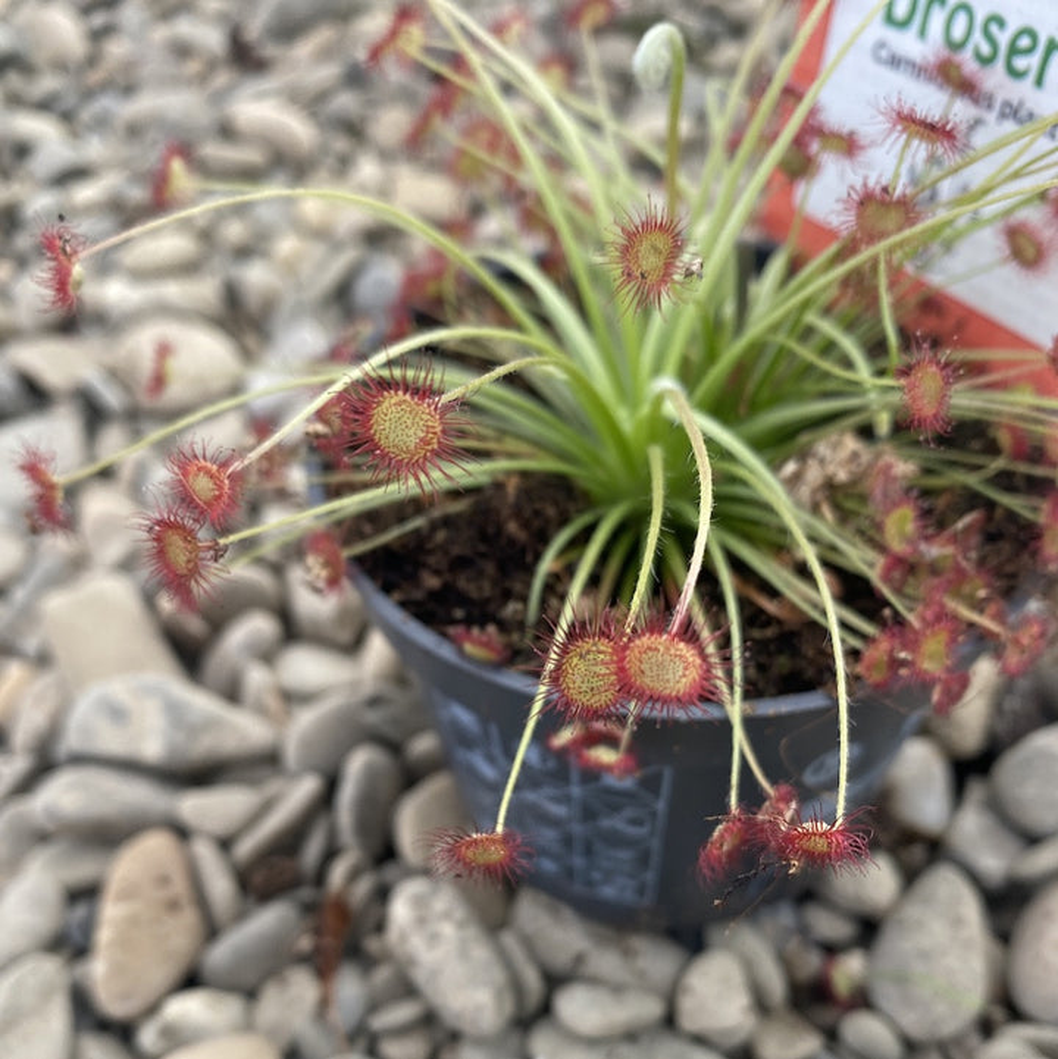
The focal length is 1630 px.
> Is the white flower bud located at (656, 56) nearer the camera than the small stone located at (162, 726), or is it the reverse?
white flower bud
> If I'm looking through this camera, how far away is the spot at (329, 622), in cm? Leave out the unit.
29.9
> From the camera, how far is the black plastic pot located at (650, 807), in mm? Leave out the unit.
226
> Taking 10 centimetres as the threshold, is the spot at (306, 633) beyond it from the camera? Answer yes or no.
yes
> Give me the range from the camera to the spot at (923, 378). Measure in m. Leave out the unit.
0.194
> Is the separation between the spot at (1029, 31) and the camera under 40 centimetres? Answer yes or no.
yes
